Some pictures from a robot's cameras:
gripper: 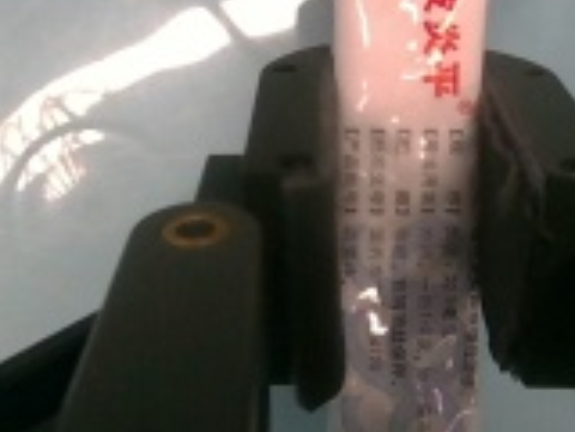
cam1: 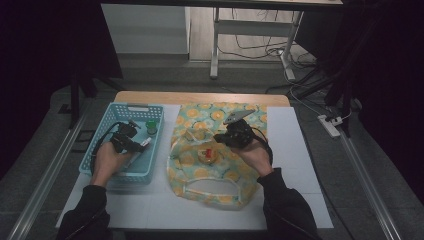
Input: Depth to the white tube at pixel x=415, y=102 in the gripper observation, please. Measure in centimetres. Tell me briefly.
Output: 8.5 cm from the camera.
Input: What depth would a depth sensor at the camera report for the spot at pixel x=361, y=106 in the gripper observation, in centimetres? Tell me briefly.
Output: Looks like 8.6 cm.
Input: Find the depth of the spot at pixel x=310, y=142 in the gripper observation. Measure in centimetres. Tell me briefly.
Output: About 8.1 cm from the camera.
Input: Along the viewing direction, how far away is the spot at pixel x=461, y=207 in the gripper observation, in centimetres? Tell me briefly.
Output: Its depth is about 9.0 cm.
